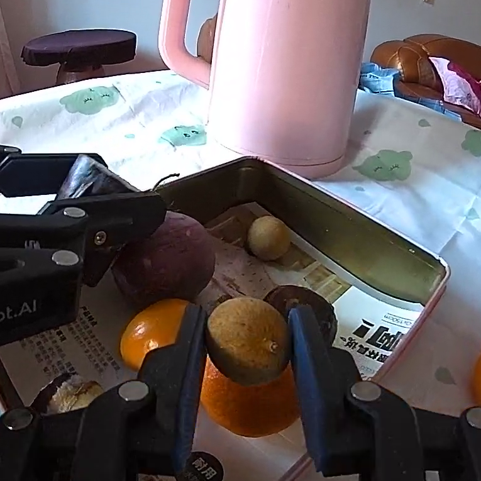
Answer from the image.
I want to know how far the small tan fruit is from the camera. [cm] Don't use digits.
=> Twenty-two centimetres.
how far the small tan fruit located at (269, 237) from the round purple tuber located at (168, 266)
[cm] Don't use digits.
=> Eight centimetres.
Tell me the distance between the camera and the round purple tuber. [cm] Don't use digits.
=> Seventeen centimetres.
Quick check: width of the small tan fruit, in cm? Don't use digits.
=> Three centimetres.
Estimate how far from the lens the glossy orange is. [cm] Don't use digits.
=> Twelve centimetres.
